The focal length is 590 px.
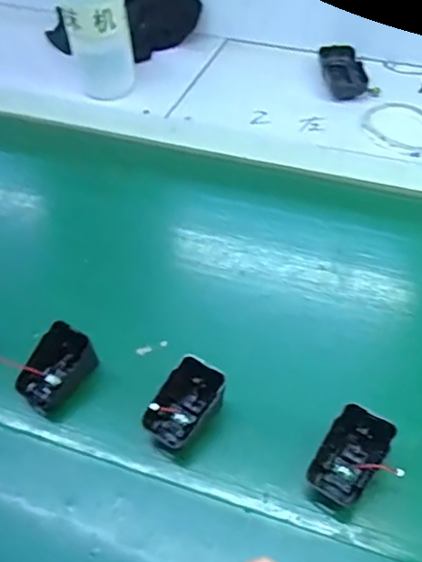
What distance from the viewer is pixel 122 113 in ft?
2.64

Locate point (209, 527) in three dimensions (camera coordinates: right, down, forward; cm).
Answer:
(-0.1, 17.6, 40.5)

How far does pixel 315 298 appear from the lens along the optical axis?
564mm

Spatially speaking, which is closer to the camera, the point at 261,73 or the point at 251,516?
the point at 251,516

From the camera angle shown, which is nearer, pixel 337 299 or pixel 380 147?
pixel 337 299

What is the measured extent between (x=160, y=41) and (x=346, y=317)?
1.977ft

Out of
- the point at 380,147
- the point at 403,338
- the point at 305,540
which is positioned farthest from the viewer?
the point at 380,147

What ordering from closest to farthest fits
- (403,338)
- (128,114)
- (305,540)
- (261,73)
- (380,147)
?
(305,540)
(403,338)
(380,147)
(128,114)
(261,73)

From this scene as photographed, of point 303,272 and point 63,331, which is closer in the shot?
point 63,331

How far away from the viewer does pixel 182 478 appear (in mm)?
439

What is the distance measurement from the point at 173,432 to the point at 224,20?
29.09 inches

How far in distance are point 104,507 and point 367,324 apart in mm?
287

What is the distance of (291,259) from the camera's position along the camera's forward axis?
1.955 ft

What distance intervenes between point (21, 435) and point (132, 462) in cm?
9.7

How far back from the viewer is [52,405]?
0.48m

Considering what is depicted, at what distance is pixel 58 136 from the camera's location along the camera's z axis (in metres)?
1.09

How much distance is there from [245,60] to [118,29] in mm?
215

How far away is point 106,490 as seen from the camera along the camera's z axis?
42.9cm

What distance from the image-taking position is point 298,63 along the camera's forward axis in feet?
2.94

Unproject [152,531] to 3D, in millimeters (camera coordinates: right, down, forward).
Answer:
(-42, 180, 409)

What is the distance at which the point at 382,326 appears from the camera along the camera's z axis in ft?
1.79

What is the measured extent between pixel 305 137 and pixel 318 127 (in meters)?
0.03

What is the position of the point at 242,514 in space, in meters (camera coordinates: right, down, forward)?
(0.023, 0.168, 0.408)
